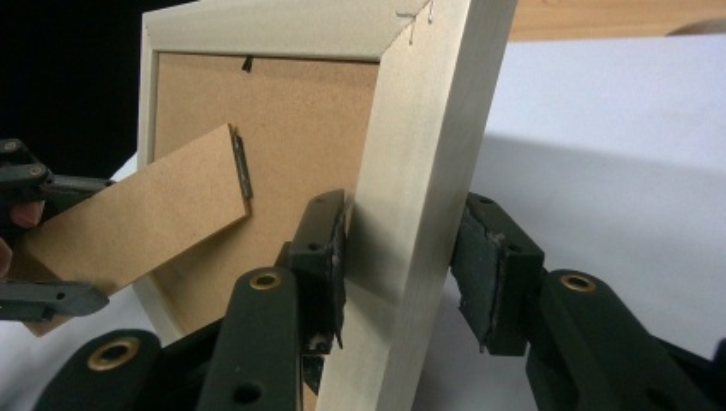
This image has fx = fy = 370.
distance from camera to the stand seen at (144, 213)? That's 19.3cm.
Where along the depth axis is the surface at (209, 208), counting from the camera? I'd estimate 17.3cm.
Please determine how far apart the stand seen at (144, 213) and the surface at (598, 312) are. approx 20.2cm
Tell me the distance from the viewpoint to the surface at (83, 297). Its depth is about 18.7cm.
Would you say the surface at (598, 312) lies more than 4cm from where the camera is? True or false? True
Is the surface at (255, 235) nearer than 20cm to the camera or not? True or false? True
